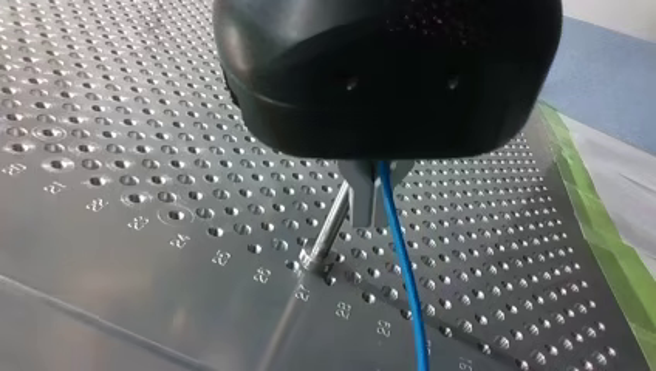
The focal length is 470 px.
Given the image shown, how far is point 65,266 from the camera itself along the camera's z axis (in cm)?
17.9

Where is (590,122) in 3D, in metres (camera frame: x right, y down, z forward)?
(0.470, -0.141, 0.864)

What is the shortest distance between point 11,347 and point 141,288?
4.6 centimetres

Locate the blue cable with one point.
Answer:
(409, 285)

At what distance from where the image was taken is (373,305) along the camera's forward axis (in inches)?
8.76

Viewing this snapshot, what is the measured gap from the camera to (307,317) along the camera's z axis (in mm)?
201

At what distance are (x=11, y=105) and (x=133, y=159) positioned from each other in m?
0.07

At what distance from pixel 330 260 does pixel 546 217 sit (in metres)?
0.23

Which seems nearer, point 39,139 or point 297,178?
point 39,139

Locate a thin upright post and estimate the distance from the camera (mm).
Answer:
(333,228), 219 mm

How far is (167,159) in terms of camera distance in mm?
257

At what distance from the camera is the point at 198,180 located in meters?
0.25

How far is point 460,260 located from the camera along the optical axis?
11.09 inches

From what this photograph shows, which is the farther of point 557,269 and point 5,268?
point 557,269

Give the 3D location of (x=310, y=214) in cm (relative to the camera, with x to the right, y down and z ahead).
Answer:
(-1.3, 0.8, 26.5)

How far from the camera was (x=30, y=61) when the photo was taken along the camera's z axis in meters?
0.29

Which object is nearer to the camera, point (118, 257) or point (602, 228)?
point (118, 257)

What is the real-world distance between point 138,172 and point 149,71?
12.8 centimetres

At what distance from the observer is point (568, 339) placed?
0.842ft
